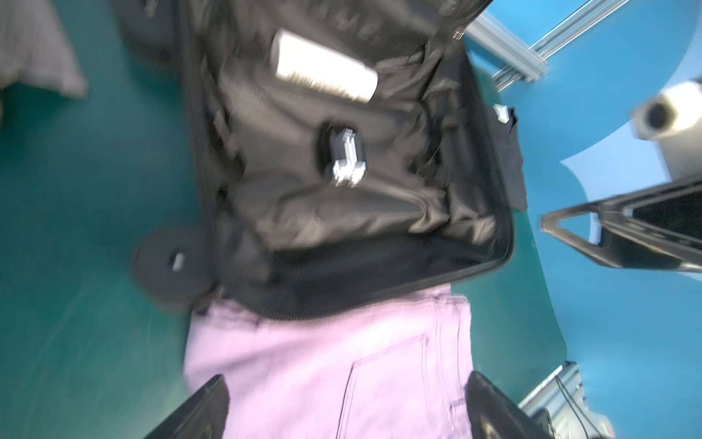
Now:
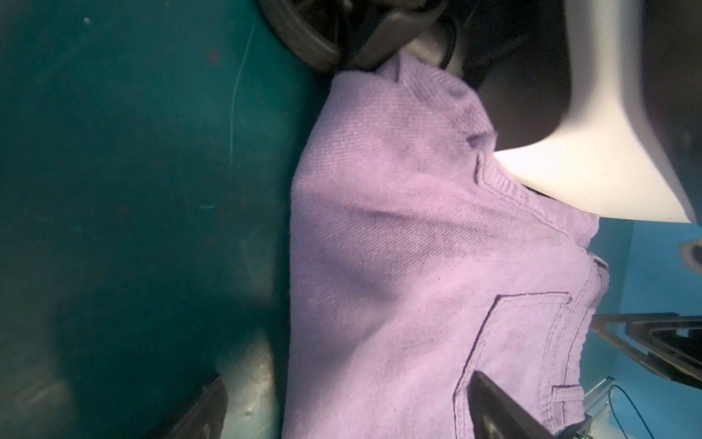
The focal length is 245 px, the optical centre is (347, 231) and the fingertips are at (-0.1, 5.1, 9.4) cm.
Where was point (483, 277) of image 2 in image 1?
[333, 359]
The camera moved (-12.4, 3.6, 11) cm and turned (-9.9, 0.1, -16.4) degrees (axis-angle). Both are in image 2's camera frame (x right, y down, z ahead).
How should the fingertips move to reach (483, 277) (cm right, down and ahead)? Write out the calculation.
In image 1: (333, 359)
Lens distortion: small
Corrected for the turn = (333, 359) rotated by (9.9, -0.1, 16.4) degrees = (306, 301)
Shift in x = 306 - 483 = -177 px
Pixels from centre = 306 - 347 = -41 px
Depth = (focal length * move right - pixels from centre * move ahead) / shift = (245 * (-12.4) - (-41) * 11) / (-177) = (-3038 - (-451)) / (-177) = -2587 / (-177) = 14.6 cm
Right of the camera = (x - centre x) * depth / focal length = (483 - 347) * 14.6 / 245 = 8.1 cm
Down from the camera = (y - centre y) * depth / focal length = (277 - 231) * 14.6 / 245 = 2.7 cm
Offset = (right, down, depth) - fingertips = (8.1, 2.7, 14.6) - (-0.1, 5.1, 9.4) = (8.2, -2.4, 5.2) cm
Would closing now pinch that exact spot? no
